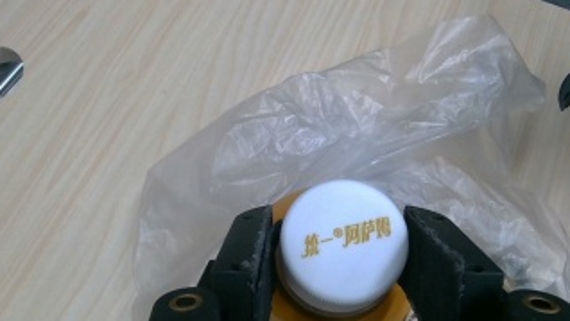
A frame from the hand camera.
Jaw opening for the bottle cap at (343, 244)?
30 mm

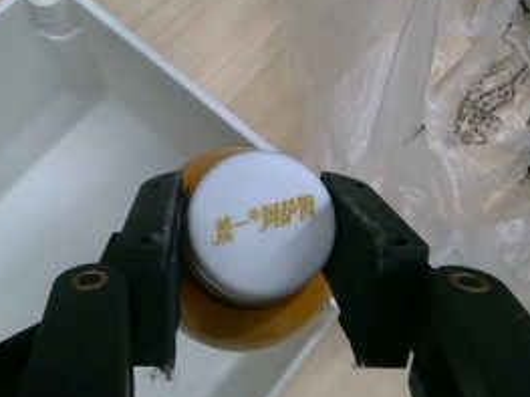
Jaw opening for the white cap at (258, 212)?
31 mm

